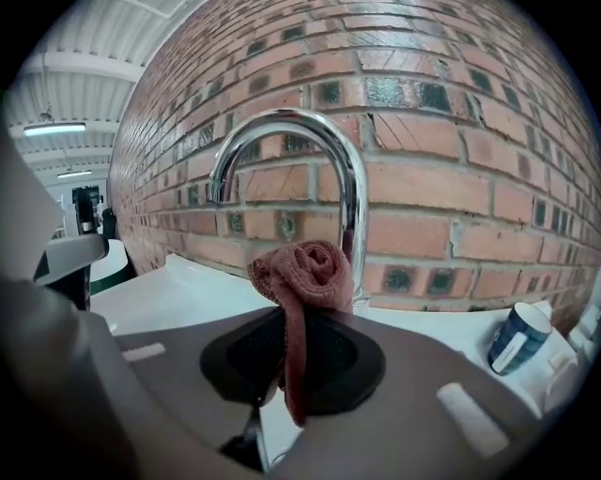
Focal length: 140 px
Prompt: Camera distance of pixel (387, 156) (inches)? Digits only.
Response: 5.4

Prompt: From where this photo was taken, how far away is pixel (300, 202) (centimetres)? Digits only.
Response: 18.7

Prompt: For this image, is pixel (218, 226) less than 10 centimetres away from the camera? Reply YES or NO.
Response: NO

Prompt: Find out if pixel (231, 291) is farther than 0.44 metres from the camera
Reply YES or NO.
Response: NO

